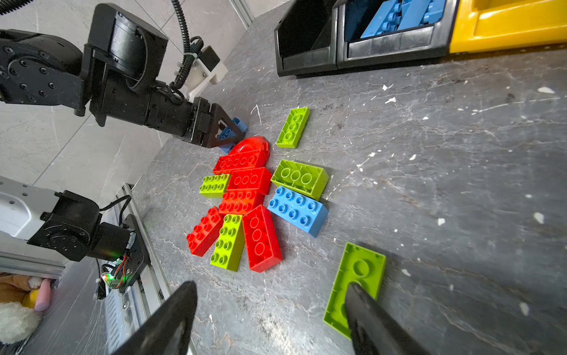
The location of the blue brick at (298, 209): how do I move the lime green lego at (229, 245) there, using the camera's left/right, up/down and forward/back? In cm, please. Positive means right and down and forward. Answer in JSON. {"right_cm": 8.1, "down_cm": -4.6, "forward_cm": -2.6}
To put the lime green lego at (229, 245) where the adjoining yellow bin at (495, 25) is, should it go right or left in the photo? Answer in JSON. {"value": "right"}
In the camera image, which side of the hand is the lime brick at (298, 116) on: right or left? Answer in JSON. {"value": "right"}
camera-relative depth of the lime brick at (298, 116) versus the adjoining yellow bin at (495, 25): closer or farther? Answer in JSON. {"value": "farther"}
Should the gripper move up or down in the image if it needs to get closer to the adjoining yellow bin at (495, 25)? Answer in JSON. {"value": "up"}
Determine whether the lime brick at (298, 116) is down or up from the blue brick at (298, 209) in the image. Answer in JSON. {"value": "up"}
